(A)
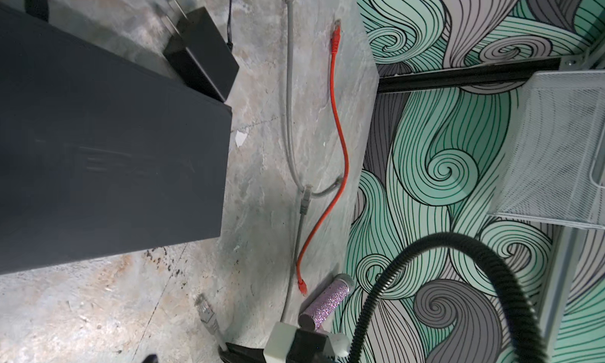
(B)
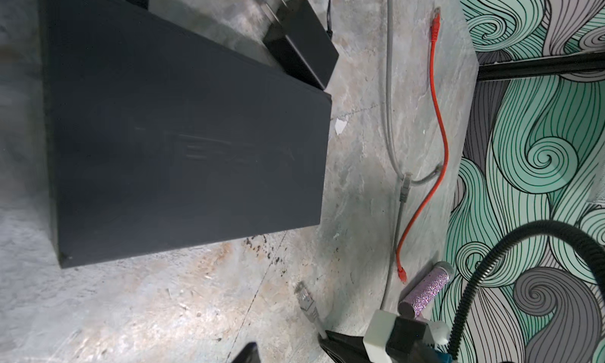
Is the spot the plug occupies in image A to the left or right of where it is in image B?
left

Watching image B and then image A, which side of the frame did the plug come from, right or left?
right

